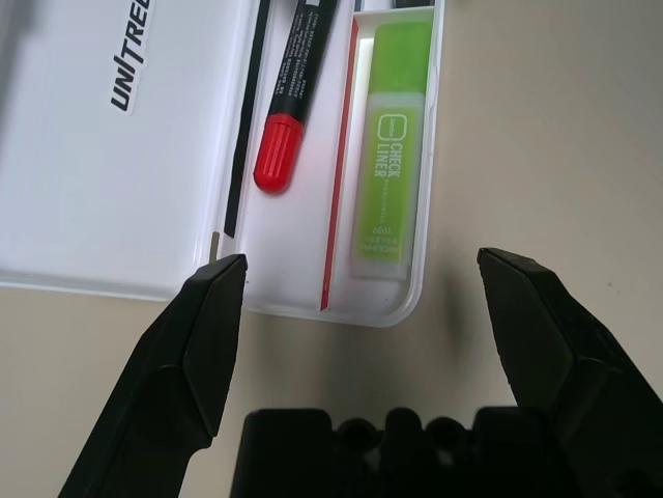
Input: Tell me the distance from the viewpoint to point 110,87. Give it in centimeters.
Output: Roughly 15.4 cm from the viewpoint.
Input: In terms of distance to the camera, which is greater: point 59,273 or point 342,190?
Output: Point 342,190, by depth.
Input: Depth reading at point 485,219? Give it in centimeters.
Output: It's about 16.7 cm away.
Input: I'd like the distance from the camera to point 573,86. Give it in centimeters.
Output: The depth is 17.0 cm.
